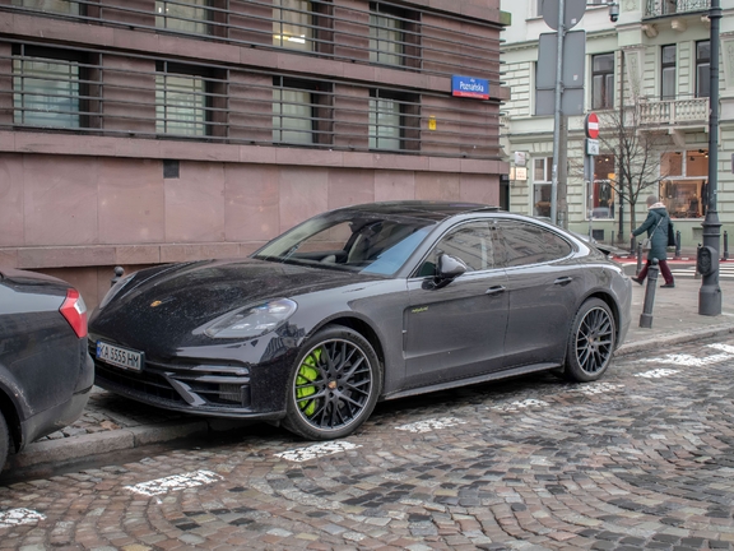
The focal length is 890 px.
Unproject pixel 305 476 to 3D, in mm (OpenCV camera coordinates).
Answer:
(-346, 1122, 4965)

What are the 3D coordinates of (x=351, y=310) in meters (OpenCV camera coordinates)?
(-0.10, 0.23, 5.83)

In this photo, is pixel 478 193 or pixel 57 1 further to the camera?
pixel 478 193

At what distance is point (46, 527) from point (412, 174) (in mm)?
12713

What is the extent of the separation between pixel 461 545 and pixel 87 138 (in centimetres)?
926

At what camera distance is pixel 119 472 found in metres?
5.06

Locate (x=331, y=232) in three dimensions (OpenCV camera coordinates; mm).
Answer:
(-286, -348, 7242)

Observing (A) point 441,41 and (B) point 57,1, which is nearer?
(B) point 57,1

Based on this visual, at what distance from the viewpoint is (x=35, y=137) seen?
11211mm

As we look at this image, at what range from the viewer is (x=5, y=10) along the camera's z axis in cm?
1120

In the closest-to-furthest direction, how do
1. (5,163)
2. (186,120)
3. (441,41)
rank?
1. (5,163)
2. (186,120)
3. (441,41)

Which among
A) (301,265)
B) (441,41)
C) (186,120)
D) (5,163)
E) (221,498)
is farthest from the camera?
(441,41)

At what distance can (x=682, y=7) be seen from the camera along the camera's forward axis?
35.3 meters

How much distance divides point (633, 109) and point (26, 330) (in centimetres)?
3426

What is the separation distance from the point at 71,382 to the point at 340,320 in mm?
1807

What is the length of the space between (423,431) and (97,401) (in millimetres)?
2370

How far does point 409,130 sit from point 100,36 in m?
6.41

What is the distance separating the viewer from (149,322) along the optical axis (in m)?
5.74

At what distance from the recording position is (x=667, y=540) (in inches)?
157

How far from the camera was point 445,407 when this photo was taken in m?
6.89

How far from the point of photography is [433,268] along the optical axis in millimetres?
6547

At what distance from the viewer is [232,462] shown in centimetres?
526

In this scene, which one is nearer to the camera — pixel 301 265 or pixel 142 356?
pixel 142 356
